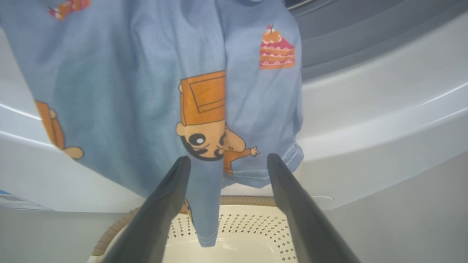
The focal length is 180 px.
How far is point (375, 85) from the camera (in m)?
0.122
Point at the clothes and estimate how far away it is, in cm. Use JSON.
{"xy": [146, 91], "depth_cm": 8.8}
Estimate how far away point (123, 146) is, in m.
0.099
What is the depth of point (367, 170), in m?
0.197
